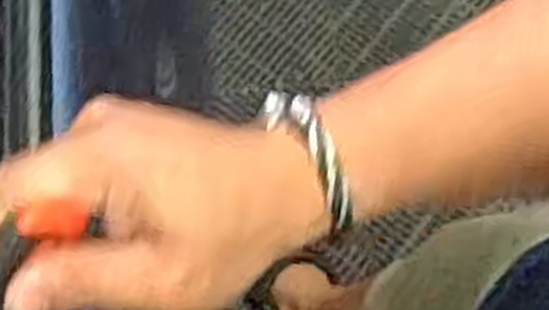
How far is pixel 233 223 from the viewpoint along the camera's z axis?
40.2cm

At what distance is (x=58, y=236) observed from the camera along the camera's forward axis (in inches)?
15.28

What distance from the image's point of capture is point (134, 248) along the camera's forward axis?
392 mm

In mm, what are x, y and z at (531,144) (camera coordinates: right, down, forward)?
(101, -5, 437)

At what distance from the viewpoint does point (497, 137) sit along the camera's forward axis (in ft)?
1.431

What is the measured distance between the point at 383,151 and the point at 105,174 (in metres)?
0.115

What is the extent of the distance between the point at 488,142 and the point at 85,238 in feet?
0.543

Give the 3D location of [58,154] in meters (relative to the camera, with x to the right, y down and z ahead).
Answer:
(-0.079, 0.000, 0.378)

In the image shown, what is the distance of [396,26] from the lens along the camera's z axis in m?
1.642

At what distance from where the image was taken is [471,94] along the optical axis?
0.443 metres

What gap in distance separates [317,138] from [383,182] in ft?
0.103

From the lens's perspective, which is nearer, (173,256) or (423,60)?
(173,256)

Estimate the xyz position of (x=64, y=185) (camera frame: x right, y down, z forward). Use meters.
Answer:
(-0.076, 0.011, 0.378)

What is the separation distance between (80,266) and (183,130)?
73 millimetres

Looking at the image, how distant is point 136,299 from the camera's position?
1.282 ft

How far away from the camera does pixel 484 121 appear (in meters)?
0.439

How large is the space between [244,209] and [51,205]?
7.4 cm

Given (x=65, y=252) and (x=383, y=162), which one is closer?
(x=65, y=252)

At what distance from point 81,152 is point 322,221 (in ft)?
0.343

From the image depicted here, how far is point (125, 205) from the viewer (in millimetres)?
386
